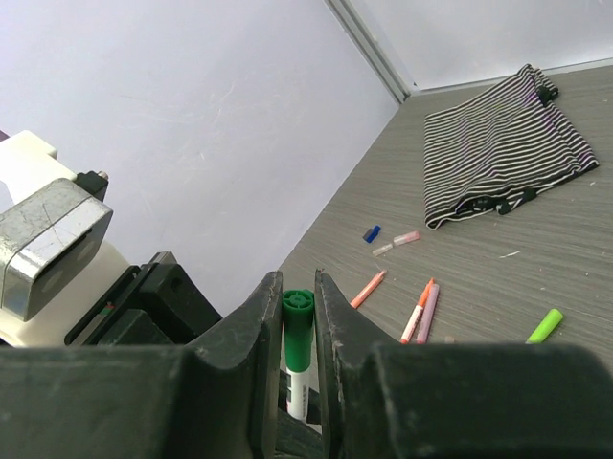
Query: The point at [374, 416] nearer to the lens than the point at [187, 170]? Write 1 for yes and 0 for no.
Result: 1
Query: Depth reading at the point at [77, 164]? Measure in cm. Roughly is fine.
Result: 63 cm
Query: Could you work out the distance between the point at [374, 416] and the point at [77, 164]? Measure in cm. Roughly is fine.
Result: 72 cm
Query: Work out how far the point at [353, 143] is from the camera's viewpoint. Measure in cm. Roughly is fine.
Result: 88 cm
Query: Please identify which of the point at [140, 160] and the point at [390, 95] is nearest the camera.
Result: the point at [140, 160]
Query: What's the depth to the point at [330, 178]? Measure in cm. Roughly is fine.
Result: 87 cm
